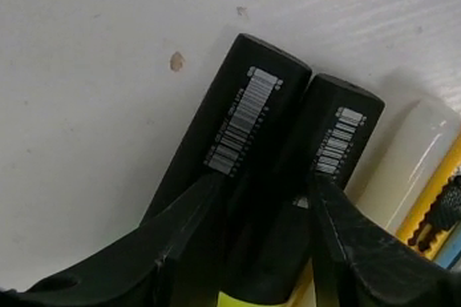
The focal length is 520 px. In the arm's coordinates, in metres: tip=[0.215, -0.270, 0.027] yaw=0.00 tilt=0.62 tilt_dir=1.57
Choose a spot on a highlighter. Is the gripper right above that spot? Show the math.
Highlighter: pixel (336, 118)
Where the gripper would land: (265, 181)
Offset right in the picture ~ 0.021 m
Offset up in the picture ~ 0.018 m
Picture right, in the arm's axes = (cos(yaw), sin(yaw)) = (cos(0.00), sin(0.00)) = (1.000, 0.000)
Picture up, in the arm's axes = (-sin(yaw), cos(yaw)) = (0.000, 1.000)
Move = offset right * picture right + offset up * picture up = 0.021 * (1.000, 0.000) + 0.018 * (0.000, 1.000) = (0.021, 0.018) m
Target = tip + move = (0.215, -0.270) + (0.021, 0.018) = (0.236, -0.252) m
Distance to move = sqrt(0.021**2 + 0.018**2) = 0.028 m
Lined up (within 0.02 m)? 0.028 >= 0.02, so no
